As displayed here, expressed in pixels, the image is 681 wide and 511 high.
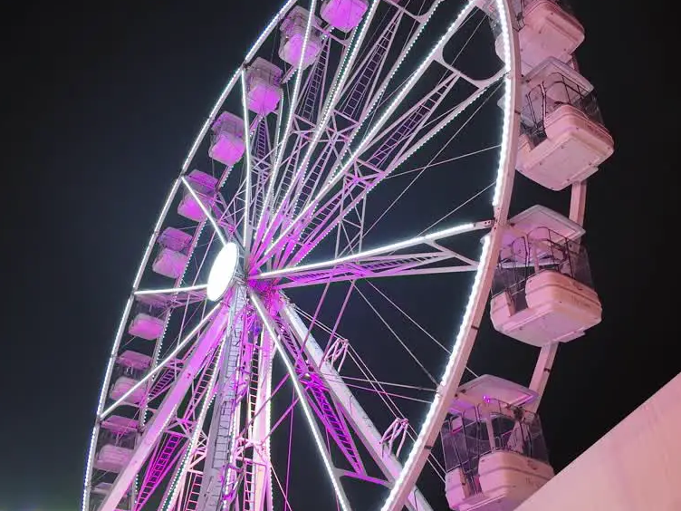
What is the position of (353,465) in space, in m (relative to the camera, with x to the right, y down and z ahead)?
(0.14, 2.33, 8.11)

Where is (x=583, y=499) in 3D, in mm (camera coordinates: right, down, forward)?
(1962, 1974, 5961)

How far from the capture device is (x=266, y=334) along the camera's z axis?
34.6 ft

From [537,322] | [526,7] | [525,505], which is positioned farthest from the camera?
[526,7]

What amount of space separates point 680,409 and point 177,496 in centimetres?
681

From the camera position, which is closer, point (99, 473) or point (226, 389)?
point (226, 389)

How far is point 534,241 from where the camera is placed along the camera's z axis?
824 cm

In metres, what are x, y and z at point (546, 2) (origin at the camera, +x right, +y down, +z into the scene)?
(2.59, -3.19, 9.35)

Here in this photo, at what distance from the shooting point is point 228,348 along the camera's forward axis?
9291 mm

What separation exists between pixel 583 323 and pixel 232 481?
14.1 ft

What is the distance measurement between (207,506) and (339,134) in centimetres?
542

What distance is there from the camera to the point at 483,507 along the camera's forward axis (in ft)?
25.3

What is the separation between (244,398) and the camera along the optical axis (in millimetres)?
9685

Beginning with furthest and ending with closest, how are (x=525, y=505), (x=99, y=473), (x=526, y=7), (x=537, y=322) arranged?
1. (x=99, y=473)
2. (x=526, y=7)
3. (x=537, y=322)
4. (x=525, y=505)

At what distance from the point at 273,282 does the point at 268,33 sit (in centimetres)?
540

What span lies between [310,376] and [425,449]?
2.50m

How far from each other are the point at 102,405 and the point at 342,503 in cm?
698

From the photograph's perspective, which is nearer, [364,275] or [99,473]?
[364,275]

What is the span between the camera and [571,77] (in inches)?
357

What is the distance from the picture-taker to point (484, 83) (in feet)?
30.1

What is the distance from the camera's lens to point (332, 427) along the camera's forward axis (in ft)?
28.0

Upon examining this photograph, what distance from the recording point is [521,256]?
8272 mm

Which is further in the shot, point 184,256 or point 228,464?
point 184,256
